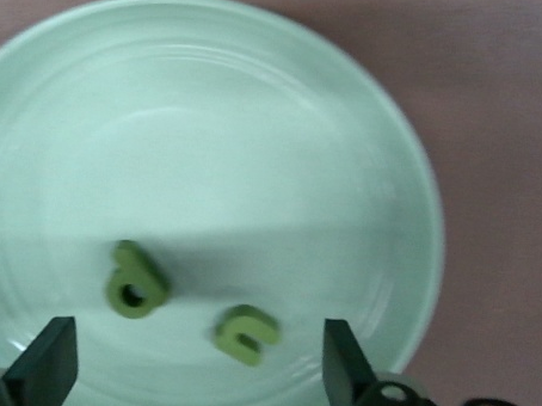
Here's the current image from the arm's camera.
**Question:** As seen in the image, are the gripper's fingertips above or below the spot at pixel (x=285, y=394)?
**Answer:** The gripper's fingertips appear above the spot at pixel (x=285, y=394) in the image.

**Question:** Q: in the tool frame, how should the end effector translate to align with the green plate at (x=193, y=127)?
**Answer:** The sideways and vertical offset from the gripper's axis to the green plate is 0.3 cm left and 7.9 cm up.

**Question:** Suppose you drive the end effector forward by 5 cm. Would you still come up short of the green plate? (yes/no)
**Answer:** No.

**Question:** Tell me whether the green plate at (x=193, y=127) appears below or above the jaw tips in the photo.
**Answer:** In the photo, the green plate at (x=193, y=127) is above the jaw tips.

